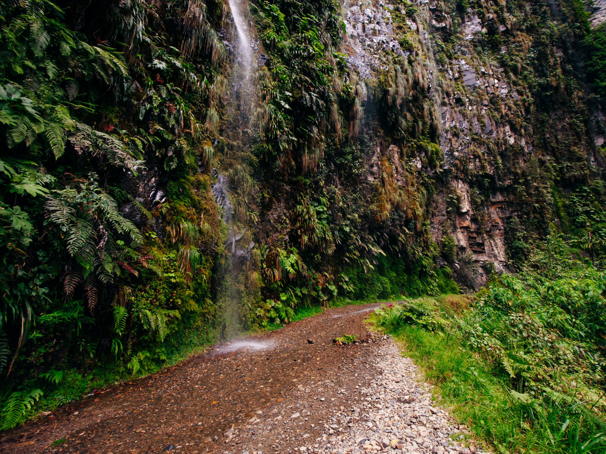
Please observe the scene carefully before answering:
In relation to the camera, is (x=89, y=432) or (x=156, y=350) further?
(x=156, y=350)

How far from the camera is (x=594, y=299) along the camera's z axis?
3.64 m

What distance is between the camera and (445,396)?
3195 mm

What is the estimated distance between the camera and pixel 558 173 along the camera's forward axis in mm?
24465

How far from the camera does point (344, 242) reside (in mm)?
11768

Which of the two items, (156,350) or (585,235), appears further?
(585,235)

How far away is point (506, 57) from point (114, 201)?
3497 centimetres

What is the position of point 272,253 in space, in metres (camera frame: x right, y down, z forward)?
(-0.94, 0.84, 8.40)

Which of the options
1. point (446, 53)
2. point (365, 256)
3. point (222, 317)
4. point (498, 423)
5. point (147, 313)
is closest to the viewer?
point (498, 423)

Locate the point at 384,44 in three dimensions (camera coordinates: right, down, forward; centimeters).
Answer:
(507, -1132, 1593)

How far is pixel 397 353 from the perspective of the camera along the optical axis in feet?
16.3

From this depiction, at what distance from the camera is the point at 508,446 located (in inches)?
90.7

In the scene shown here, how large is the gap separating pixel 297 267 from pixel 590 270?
7.44 m

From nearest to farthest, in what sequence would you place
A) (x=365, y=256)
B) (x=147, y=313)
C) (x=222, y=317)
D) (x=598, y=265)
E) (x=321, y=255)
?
1. (x=147, y=313)
2. (x=222, y=317)
3. (x=321, y=255)
4. (x=365, y=256)
5. (x=598, y=265)

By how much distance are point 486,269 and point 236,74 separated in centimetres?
2030

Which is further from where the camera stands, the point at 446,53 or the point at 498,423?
the point at 446,53

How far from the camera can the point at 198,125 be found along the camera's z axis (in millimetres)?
6913

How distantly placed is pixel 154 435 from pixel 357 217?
10.8 metres

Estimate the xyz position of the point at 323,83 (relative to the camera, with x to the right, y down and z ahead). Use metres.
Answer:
(0.87, -5.87, 10.55)

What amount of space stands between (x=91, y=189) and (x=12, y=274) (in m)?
1.49

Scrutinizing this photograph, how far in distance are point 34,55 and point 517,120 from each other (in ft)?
105

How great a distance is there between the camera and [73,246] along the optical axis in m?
3.82

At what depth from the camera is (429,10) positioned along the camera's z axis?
886 inches
